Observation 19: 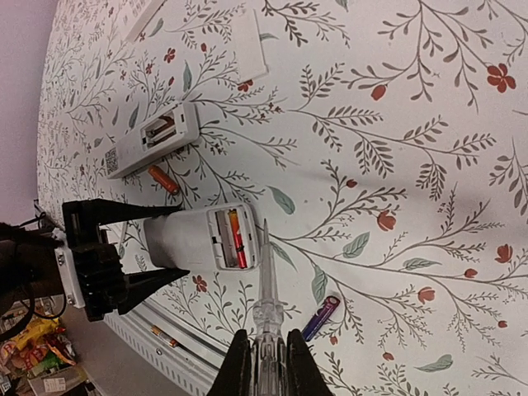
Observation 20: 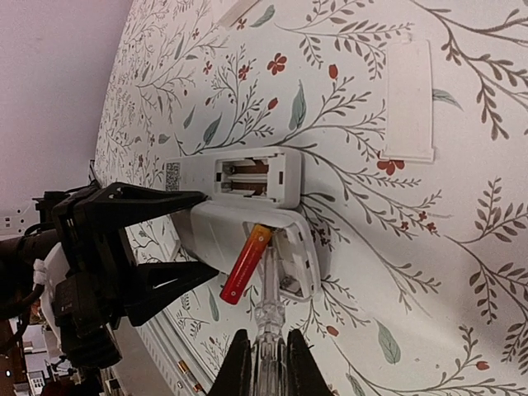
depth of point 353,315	139 mm
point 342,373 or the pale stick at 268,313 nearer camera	the pale stick at 268,313
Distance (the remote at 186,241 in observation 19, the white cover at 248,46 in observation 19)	169 mm
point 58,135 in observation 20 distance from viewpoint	569 mm
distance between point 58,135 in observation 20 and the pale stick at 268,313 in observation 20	734 mm
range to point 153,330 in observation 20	332 mm
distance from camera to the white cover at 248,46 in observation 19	200 mm
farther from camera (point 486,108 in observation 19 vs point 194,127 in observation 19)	point 194,127 in observation 19
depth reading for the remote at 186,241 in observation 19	233 mm
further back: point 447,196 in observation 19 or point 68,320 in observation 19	point 68,320 in observation 19
